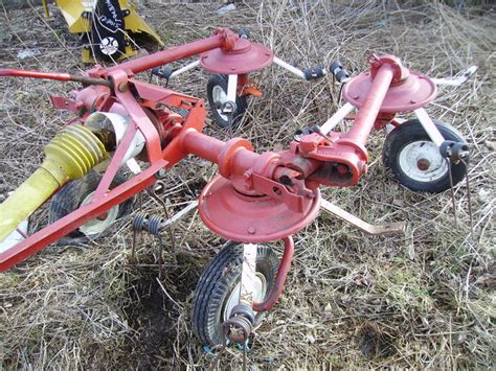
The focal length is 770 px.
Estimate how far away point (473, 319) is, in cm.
292.1
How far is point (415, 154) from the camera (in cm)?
347.5
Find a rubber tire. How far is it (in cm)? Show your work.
Location: (223, 287)
Edge pixels: (194, 331), (258, 246)
Size in the image = √((258 - 194)² + (331 - 246)²) = 106 px
Actual size ≈ 37.7 cm
Distance = focal length · actual size / size in the image = 770 · 37.7 / 106 = 273.9 cm
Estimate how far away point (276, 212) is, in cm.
258.6
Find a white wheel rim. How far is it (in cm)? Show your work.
Location: (237, 292)
Edge pixels: (222, 314), (266, 280)
Size in the image = √((266 - 222)² + (314 - 280)²) = 56 px
Actual size ≈ 20.6 cm
Distance = focal length · actual size / size in the image = 770 · 20.6 / 56 = 283.3 cm
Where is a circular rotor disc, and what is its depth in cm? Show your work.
Location: (250, 214)
Edge pixels: (198, 206), (310, 222)
Size in the image = √((310 - 198)² + (222 - 206)²) = 113 px
Actual size ≈ 38.2 cm
Distance = focal length · actual size / size in the image = 770 · 38.2 / 113 = 260.3 cm
